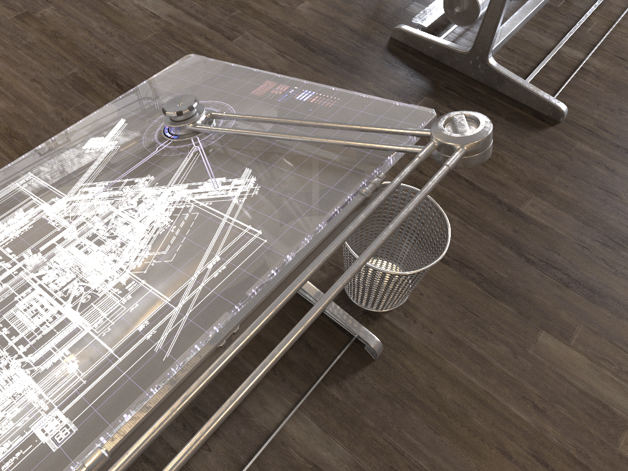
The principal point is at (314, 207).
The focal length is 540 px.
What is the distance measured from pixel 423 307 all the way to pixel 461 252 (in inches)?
11.7

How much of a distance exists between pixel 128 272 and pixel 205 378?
361 millimetres

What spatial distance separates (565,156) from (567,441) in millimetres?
1266

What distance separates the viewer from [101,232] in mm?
1137

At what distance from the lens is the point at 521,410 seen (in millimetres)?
1741

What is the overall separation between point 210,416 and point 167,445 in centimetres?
14

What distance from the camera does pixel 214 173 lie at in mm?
1215

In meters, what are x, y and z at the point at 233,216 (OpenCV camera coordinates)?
(-0.16, 0.02, 1.09)

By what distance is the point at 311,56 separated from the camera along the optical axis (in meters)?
2.78

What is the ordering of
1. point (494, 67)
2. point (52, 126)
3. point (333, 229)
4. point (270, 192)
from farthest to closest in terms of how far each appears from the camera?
1. point (494, 67)
2. point (52, 126)
3. point (270, 192)
4. point (333, 229)

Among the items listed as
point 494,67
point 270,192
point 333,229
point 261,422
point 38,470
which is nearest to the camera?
point 38,470

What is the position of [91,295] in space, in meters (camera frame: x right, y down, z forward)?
(-0.41, 0.16, 1.00)

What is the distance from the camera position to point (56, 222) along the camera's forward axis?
1193mm

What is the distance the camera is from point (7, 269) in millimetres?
1104

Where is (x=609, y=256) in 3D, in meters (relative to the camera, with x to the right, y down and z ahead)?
(1.16, 0.19, 2.12)

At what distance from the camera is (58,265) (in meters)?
1.08

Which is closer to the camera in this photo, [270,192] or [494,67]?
[270,192]

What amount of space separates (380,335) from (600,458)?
2.48 ft

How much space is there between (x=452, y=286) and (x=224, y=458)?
982 mm

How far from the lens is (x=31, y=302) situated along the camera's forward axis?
1.02 metres

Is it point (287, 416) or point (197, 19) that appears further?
point (197, 19)

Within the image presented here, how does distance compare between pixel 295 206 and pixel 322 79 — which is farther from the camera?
pixel 322 79

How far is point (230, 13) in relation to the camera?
297cm
